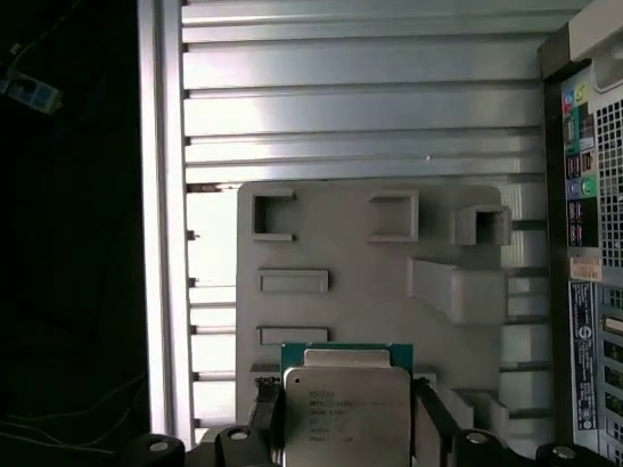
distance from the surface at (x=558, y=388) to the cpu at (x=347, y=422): 29 centimetres
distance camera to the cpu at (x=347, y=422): 15 centimetres
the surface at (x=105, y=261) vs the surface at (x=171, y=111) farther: the surface at (x=105, y=261)
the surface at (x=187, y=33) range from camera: 38 centimetres
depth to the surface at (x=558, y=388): 36 centimetres
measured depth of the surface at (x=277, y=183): 38 centimetres
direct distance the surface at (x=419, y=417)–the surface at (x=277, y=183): 26 centimetres
